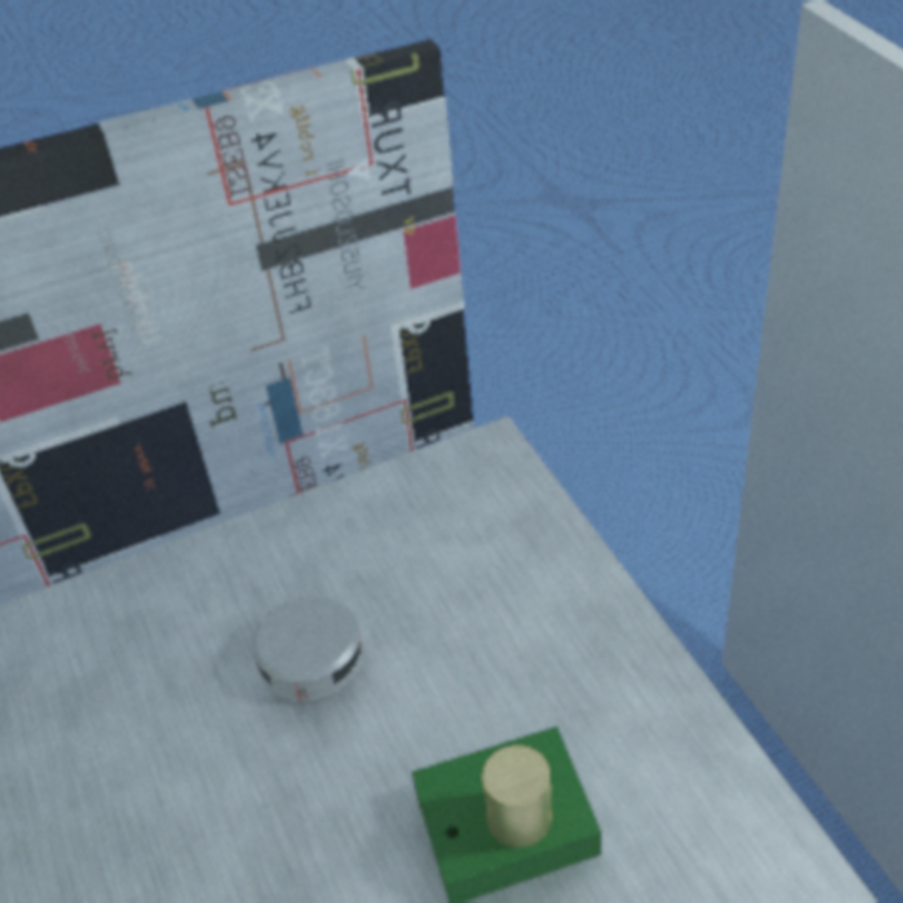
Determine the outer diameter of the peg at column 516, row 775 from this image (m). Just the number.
0.044
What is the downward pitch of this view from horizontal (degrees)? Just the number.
44
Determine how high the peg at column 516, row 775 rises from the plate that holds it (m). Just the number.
0.056
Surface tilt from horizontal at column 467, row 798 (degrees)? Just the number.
0
